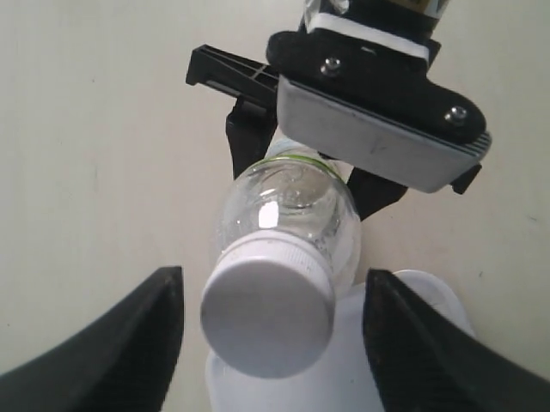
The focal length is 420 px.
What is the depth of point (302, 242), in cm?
12.9
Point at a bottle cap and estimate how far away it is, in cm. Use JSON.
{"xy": [268, 305], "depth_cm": 11.9}
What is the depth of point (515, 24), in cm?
33.3
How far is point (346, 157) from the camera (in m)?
0.155
